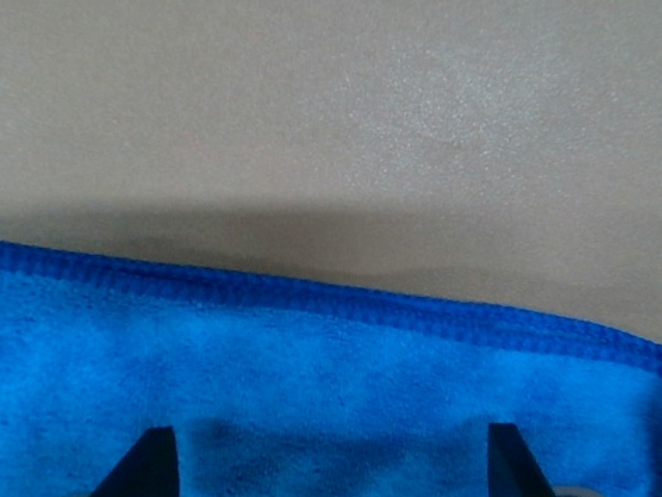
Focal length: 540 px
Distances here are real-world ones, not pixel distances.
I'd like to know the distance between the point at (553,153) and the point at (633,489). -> 10.0 cm
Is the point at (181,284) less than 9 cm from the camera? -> nope
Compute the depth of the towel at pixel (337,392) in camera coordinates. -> 15.0 cm
